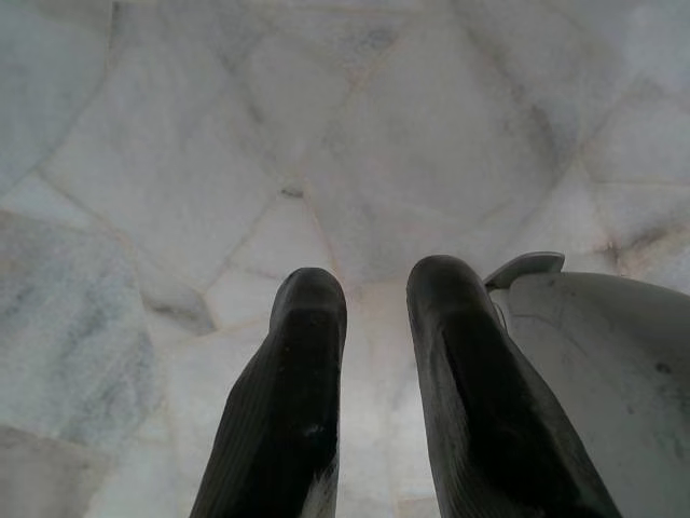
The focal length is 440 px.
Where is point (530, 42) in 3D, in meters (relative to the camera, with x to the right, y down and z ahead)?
(0.244, -0.284, 0.582)

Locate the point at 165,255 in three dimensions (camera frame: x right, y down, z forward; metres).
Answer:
(-0.264, -0.001, 0.633)

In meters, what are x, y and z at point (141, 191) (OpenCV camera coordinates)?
(-0.298, -0.093, 0.634)

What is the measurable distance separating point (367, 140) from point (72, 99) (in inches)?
17.18

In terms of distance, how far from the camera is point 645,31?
1.865ft

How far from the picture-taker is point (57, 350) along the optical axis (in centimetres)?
65.1

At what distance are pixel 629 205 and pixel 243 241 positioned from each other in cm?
53.1

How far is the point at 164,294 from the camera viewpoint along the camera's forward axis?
25.02 inches

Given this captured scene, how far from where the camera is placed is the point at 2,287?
65.4 cm

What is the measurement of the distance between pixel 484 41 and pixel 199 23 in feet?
1.298

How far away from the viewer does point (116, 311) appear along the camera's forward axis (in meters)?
0.642

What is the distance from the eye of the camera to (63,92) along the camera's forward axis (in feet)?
2.102

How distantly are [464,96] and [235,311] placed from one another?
434 millimetres

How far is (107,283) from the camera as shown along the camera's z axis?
0.642 meters

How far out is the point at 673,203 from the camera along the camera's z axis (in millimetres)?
578

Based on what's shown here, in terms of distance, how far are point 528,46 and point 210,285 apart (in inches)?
21.45

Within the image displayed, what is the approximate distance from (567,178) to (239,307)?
0.485 m

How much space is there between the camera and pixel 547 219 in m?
0.594

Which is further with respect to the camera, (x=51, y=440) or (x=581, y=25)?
(x=51, y=440)
